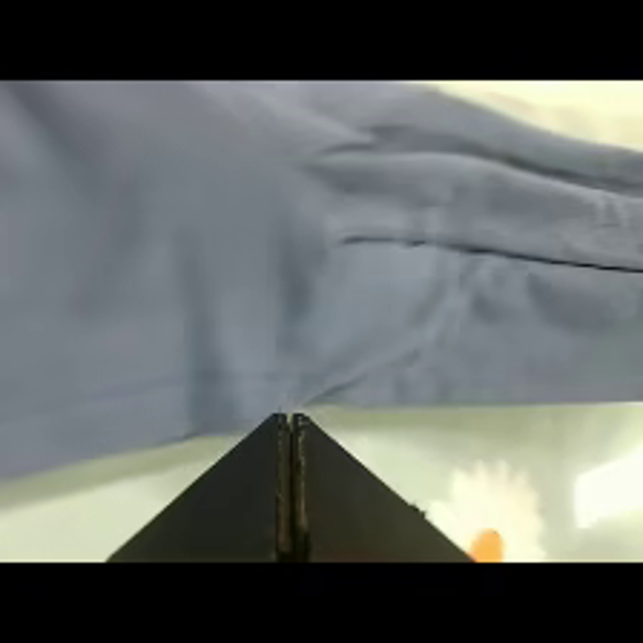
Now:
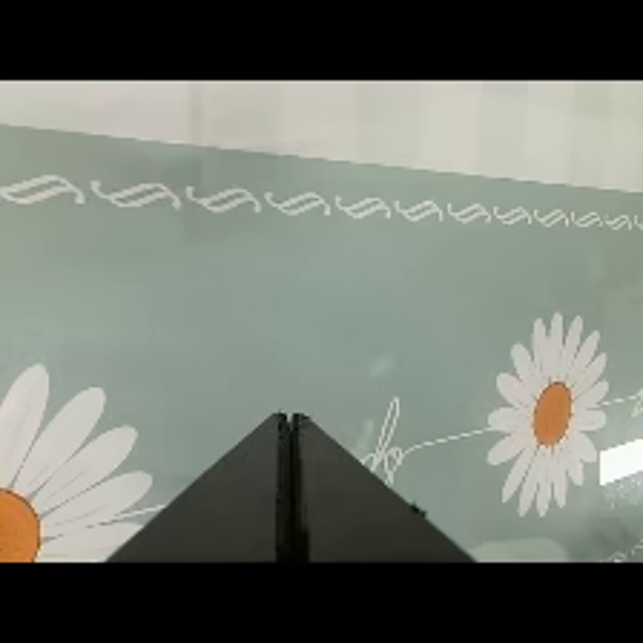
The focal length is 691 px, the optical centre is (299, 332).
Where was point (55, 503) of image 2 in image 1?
out of view
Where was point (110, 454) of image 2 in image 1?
out of view
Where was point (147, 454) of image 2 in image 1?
out of view
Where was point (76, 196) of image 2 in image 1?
out of view
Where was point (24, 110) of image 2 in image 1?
out of view
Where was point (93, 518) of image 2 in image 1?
out of view
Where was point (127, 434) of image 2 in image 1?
out of view
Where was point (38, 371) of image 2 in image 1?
out of view
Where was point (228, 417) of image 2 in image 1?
out of view
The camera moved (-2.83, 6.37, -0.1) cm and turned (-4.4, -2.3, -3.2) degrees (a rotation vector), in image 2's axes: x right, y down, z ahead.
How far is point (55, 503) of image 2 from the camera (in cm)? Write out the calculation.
Same point in image 1: out of view, so can't triangulate
Depth by eye ≈ 23.7 cm
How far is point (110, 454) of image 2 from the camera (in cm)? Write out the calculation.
Same point in image 1: out of view, so can't triangulate
Depth by eye ≈ 24.7 cm
